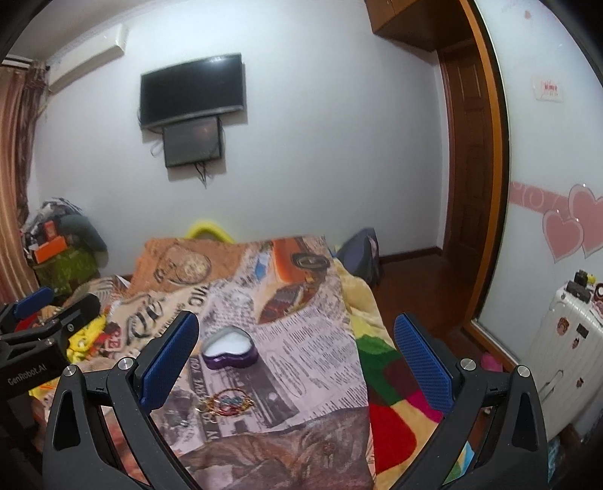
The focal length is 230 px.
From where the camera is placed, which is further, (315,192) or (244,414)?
(315,192)

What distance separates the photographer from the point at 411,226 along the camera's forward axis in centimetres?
189.3

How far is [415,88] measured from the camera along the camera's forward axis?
1.439 m

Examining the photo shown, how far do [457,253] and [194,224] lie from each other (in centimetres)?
220.3

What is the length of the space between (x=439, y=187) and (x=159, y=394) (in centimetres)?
232.3

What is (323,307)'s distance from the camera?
21.30 inches

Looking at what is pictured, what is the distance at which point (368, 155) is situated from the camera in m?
1.595

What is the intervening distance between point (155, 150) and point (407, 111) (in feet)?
6.406

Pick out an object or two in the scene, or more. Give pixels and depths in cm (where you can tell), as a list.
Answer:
- colourful blanket (388, 381): 30.0 cm
- white suitcase (565, 339)
- newspaper-print blanket (294, 339): 42.9 cm
- purple heart-shaped tin (231, 351): 37.1 cm

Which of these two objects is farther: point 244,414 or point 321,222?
point 321,222

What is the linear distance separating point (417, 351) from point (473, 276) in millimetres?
2070

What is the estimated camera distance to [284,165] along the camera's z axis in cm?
151.6

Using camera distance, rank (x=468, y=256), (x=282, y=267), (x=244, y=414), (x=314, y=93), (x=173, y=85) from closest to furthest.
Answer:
(x=244, y=414)
(x=282, y=267)
(x=173, y=85)
(x=314, y=93)
(x=468, y=256)

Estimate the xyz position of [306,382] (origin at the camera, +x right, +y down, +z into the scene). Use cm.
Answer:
(1.8, 20.4, 31.7)

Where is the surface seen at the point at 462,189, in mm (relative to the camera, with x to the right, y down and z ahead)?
(1434, -512, 1563)

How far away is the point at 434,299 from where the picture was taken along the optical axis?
4.683 feet

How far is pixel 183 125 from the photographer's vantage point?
1220mm

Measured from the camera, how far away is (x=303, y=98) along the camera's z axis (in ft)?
4.489
